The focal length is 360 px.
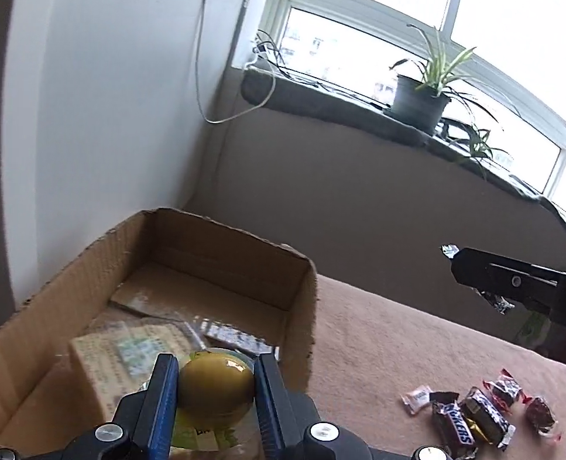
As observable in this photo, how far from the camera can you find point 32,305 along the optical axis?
17.3 cm

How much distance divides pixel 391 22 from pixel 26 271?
157.8cm

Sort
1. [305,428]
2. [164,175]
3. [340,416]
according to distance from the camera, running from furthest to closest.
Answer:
[164,175] > [340,416] > [305,428]

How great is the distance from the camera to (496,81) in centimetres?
136.6

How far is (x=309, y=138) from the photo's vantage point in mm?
788

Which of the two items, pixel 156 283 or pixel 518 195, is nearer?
pixel 156 283

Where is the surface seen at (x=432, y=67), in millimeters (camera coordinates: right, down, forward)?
(399, -421, 806)

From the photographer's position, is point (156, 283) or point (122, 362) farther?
point (156, 283)

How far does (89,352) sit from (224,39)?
2.057ft

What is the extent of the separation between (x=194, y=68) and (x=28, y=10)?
40.2cm

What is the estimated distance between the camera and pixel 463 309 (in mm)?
957

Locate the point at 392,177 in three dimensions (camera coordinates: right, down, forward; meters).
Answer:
(0.257, -0.126, 0.811)

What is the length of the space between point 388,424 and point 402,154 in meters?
0.65

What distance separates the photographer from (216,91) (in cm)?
71.5

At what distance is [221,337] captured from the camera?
283 mm

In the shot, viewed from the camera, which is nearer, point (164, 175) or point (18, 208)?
point (18, 208)

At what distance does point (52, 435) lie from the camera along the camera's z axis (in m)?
0.15

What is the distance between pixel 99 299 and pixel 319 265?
0.69m

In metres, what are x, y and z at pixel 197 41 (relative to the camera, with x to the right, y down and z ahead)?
(-0.111, -0.280, 0.467)

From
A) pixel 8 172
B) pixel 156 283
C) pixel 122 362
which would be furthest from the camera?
pixel 156 283

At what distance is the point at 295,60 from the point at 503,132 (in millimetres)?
1041

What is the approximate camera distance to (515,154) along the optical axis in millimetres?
1526

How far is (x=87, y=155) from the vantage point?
0.883 feet
